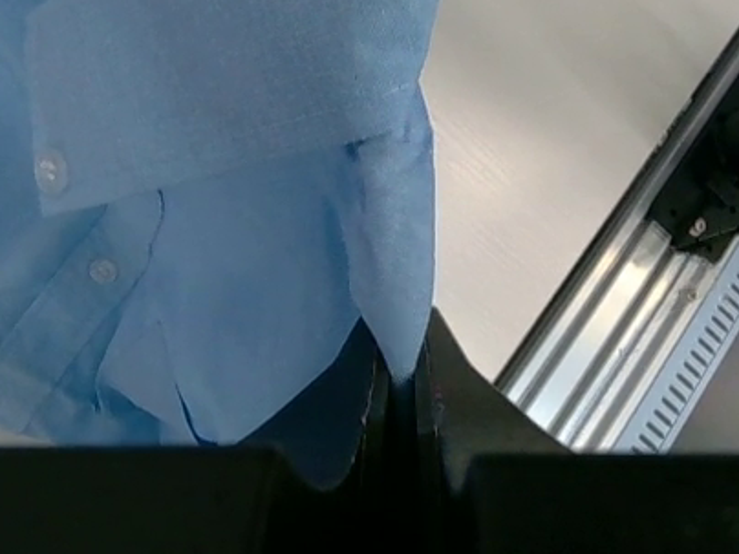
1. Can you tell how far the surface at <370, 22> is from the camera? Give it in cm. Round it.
about 10cm
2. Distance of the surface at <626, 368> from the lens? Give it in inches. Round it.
about 20in
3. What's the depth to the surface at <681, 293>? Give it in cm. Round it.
about 54cm
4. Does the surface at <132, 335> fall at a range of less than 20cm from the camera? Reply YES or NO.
NO
